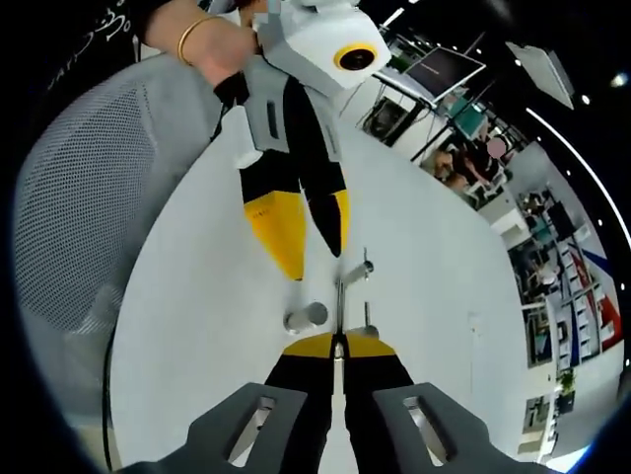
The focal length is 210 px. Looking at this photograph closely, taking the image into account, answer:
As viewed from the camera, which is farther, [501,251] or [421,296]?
[501,251]

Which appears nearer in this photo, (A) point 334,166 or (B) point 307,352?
(B) point 307,352

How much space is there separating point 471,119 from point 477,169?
779 millimetres

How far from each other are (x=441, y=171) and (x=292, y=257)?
2.312 m

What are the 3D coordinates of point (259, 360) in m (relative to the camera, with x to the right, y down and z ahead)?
(-0.068, 0.118, 0.176)

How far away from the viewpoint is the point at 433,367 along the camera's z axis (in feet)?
0.854

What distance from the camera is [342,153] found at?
409 mm

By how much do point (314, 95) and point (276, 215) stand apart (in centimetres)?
10.5

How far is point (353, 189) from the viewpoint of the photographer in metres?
0.366

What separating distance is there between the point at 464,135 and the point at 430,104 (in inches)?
49.81

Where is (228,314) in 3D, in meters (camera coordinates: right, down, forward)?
(-0.101, 0.073, 0.184)

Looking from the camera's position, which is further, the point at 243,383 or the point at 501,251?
the point at 501,251

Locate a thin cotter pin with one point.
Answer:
[339, 306]

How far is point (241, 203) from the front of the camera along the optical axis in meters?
0.250

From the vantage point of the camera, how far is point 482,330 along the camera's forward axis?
0.369 m

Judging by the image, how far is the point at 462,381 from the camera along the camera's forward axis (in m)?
0.271

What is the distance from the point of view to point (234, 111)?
0.252 ft

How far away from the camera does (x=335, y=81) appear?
11.9cm
